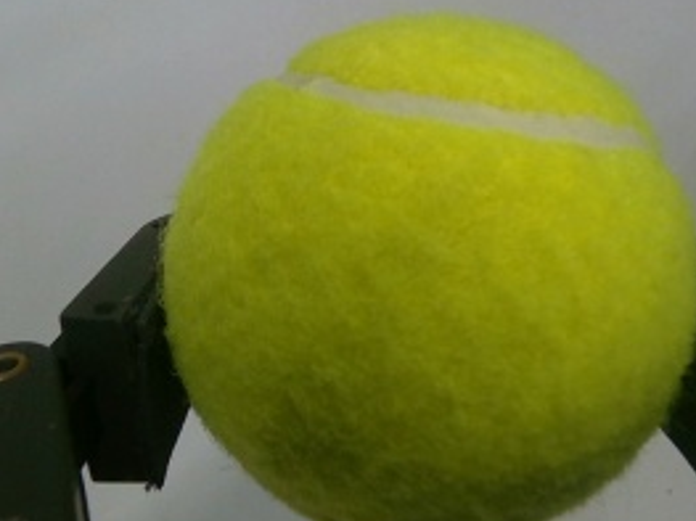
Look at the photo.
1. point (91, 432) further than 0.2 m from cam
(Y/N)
N.
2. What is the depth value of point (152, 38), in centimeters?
25.9 cm.
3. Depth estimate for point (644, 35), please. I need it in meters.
0.349 m.
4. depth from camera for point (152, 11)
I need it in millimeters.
264 mm.
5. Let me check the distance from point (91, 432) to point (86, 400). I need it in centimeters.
0.5 cm.
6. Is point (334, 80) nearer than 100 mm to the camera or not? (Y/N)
Y.
